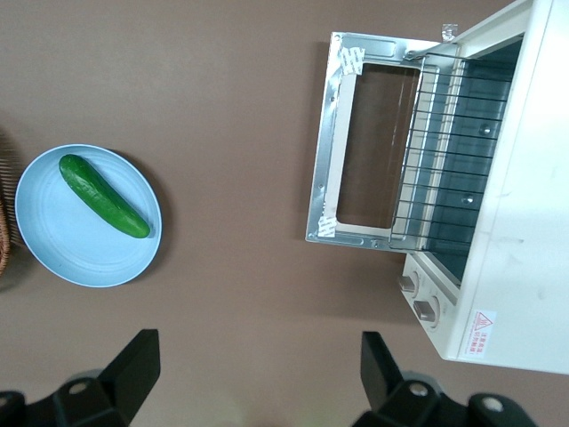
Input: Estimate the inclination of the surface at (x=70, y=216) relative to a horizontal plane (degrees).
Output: 2
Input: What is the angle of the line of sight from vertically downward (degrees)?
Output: 14
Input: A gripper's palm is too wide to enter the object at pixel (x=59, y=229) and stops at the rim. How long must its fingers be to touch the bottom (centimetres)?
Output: 2.3
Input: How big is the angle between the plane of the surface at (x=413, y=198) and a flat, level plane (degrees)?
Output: 18
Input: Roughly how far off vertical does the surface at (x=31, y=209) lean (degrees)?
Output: 60
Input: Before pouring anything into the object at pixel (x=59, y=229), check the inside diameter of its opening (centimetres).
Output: 21.1
